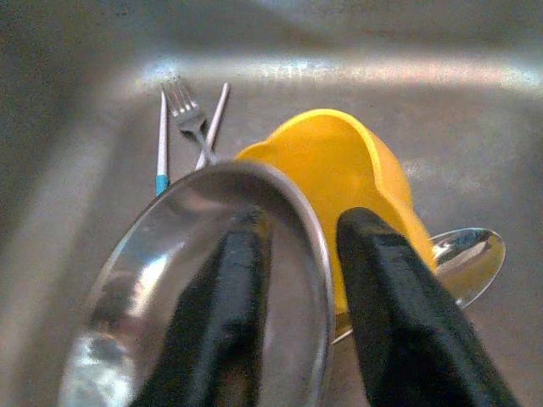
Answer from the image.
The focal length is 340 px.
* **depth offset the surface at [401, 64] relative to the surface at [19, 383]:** 54mm.
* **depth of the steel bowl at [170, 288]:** 181mm.
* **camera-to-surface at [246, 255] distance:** 75mm.
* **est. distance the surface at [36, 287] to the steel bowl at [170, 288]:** 99mm.
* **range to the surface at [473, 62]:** 233mm.
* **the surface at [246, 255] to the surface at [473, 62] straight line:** 239mm.
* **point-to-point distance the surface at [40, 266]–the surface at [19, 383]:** 66mm.
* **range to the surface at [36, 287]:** 213mm.
